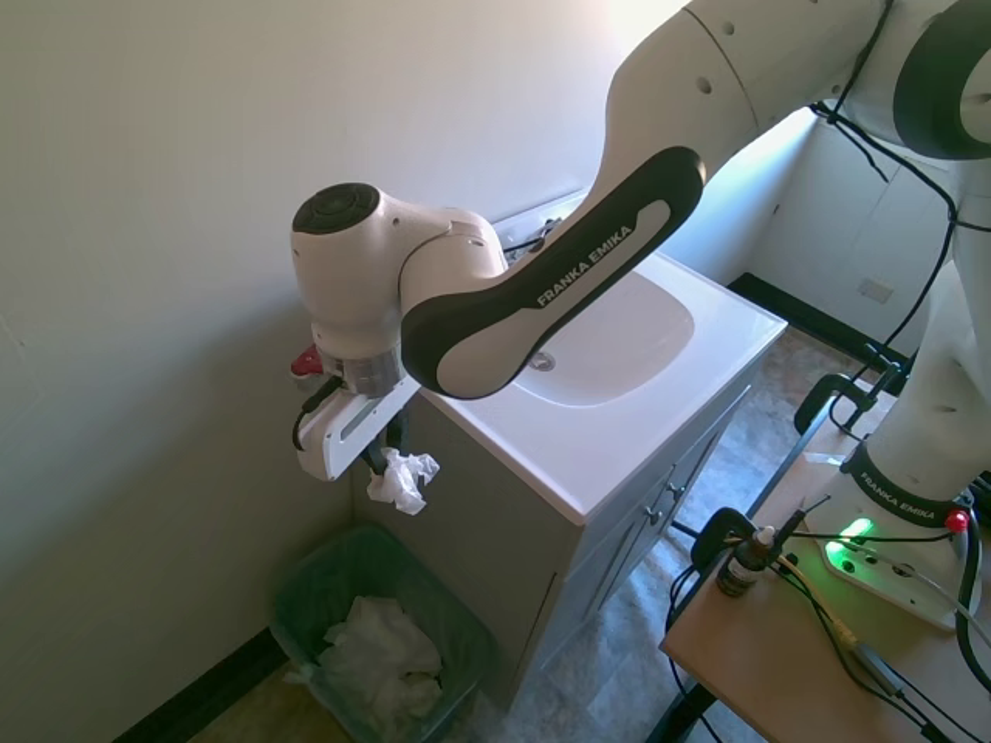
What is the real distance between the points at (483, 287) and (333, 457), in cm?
24.3
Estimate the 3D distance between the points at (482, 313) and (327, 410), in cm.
20.6
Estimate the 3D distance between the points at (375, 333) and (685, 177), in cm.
27.8
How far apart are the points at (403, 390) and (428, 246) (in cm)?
19.8
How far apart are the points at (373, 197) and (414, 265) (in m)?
0.06
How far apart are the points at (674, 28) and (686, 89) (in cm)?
5.0
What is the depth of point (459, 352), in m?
0.44
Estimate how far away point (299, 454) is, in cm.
57.5
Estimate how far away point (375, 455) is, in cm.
66.6
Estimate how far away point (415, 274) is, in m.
0.49
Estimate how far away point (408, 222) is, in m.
0.49
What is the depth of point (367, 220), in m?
0.46
